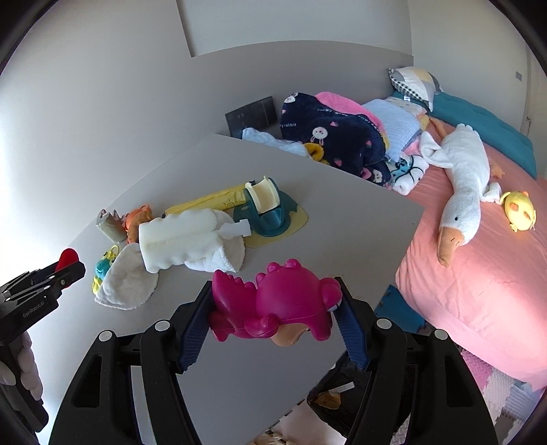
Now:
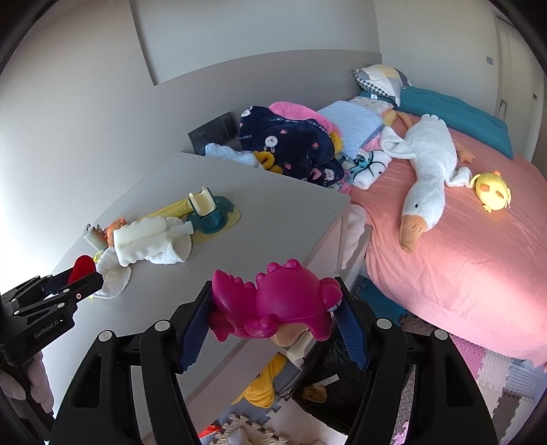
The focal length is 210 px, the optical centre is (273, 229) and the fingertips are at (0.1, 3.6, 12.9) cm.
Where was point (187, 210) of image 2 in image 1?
[235, 203]
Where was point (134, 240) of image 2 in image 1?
[168, 239]
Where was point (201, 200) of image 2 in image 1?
[261, 193]
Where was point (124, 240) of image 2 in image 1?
[154, 238]
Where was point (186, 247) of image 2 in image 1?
[238, 252]
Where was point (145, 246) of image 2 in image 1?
[185, 249]
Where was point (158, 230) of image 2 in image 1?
[201, 227]
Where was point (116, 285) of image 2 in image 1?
[137, 293]
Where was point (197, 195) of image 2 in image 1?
[255, 186]
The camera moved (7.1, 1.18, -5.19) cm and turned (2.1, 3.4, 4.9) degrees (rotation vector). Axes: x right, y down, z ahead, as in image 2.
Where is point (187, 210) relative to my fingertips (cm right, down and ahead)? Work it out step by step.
In image 1: (235, 203)
Lens distortion: too large to triangulate
Depth by eye ≈ 32.3 cm
Right of the camera ≈ -14.0 cm
Down from the camera ≈ -3.2 cm
From the fingertips = (right, down, depth) - fingertips = (-14.0, -3.2, 32.3) - (0.1, 3.6, 12.9) = (-14.1, -6.8, 19.4) cm
Between the fingers? no
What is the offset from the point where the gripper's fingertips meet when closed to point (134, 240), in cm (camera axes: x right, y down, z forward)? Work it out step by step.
In image 1: (168, 239)
Lens distortion: too large to triangulate
Depth by eye ≈ 22.9 cm
Right of the camera ≈ -18.0 cm
Down from the camera ≈ 1.4 cm
From the fingertips = (right, down, depth) - fingertips = (-18.0, 1.4, 22.9) - (0.1, 3.6, 12.9) = (-18.1, -2.2, 10.0) cm
Between the fingers? no
